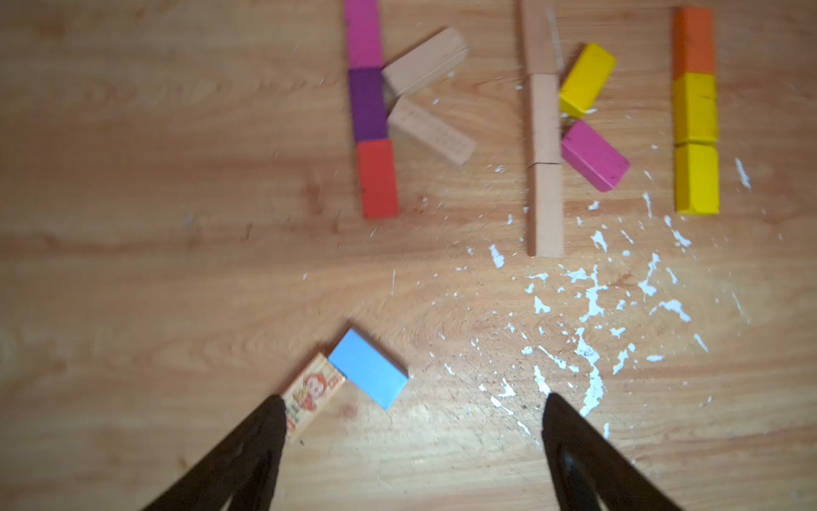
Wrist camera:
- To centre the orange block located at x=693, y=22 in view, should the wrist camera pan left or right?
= right
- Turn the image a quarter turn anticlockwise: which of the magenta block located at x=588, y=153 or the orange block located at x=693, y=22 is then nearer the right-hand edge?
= the magenta block
